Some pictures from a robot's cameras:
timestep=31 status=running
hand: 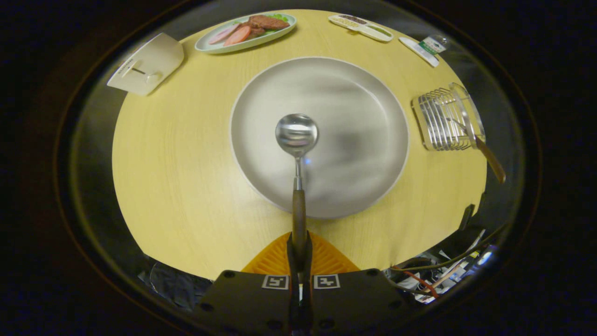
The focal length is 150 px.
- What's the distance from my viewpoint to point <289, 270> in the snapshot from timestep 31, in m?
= 0.077
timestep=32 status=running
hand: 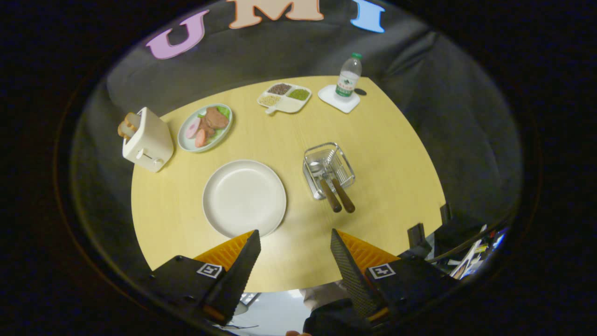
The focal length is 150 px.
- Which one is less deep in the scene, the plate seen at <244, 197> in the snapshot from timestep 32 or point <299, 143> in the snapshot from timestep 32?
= plate seen at <244, 197> in the snapshot from timestep 32
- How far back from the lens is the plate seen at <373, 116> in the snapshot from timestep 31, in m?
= 0.178
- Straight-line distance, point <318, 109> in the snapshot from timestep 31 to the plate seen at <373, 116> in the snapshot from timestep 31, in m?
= 0.076
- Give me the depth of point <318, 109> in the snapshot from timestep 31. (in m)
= 0.177
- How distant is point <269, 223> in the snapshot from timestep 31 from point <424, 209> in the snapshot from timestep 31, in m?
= 0.256
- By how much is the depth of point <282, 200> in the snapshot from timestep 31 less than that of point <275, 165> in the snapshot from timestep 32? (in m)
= 0.222
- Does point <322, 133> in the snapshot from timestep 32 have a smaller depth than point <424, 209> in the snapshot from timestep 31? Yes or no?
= No.
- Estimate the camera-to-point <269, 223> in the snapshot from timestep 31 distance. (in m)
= 0.189
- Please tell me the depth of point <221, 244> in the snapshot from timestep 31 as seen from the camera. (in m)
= 0.190
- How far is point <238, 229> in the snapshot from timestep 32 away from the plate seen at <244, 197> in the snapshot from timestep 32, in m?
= 0.090
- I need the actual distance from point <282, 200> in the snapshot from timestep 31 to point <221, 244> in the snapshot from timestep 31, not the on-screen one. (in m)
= 0.140
